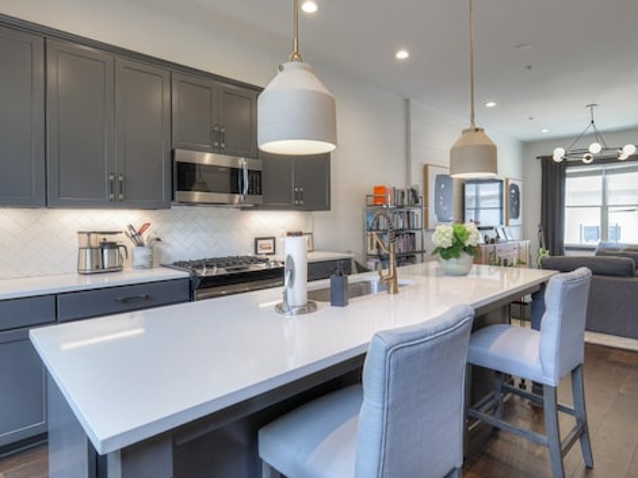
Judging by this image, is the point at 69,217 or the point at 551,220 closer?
the point at 69,217

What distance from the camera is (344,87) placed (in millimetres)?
4714

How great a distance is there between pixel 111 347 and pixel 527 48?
14.5ft

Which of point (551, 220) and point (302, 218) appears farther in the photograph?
point (551, 220)

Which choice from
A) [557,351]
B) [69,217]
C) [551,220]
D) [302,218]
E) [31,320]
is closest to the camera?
[557,351]

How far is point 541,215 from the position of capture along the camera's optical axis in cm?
843

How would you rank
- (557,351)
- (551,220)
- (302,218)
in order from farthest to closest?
(551,220)
(302,218)
(557,351)

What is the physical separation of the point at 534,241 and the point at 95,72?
29.2ft

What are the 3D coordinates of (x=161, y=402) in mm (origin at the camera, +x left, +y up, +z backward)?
(337, -354, -896)

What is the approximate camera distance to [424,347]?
0.95 m

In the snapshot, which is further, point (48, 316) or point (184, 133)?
point (184, 133)

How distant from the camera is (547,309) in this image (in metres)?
1.70

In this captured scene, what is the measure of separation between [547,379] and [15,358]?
108 inches

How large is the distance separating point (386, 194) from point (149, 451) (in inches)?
174

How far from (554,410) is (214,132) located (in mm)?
2980

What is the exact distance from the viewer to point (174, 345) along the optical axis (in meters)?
1.30

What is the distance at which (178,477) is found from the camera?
1160 mm

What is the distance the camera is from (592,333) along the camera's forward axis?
4.07 m

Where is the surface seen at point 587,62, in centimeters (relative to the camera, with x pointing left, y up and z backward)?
(-305, 200, -416)

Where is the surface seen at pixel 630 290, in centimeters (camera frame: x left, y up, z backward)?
(-318, -52, -380)

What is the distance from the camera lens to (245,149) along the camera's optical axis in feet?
11.4

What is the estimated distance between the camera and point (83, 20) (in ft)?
9.61

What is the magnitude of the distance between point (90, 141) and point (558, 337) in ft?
9.78
